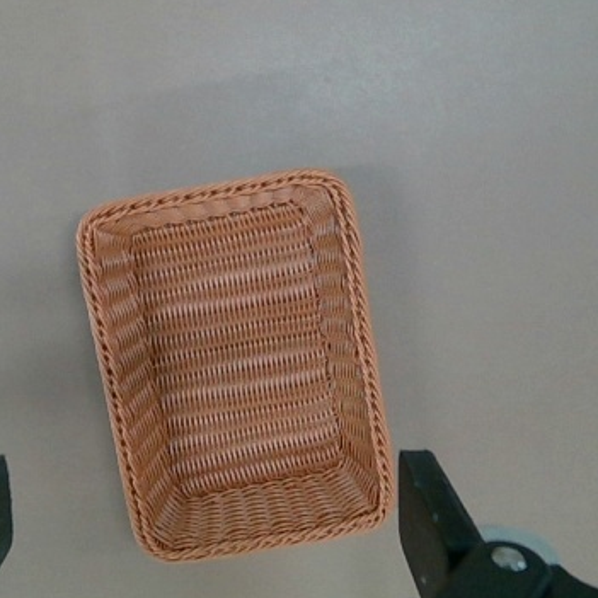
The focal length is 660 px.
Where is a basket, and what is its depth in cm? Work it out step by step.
Pixel: (224, 288)
Edge pixels: (208, 186), (270, 546)
Apparent size = √((270 - 208)² + (546 - 186)²) = 365 px
Real size ≈ 33.1 cm
Depth = focal length × real size / apparent size = 660 × 33.1 / 365 = 59.9 cm
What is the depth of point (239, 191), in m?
0.58
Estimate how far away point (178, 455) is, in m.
0.66
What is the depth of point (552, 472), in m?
0.66
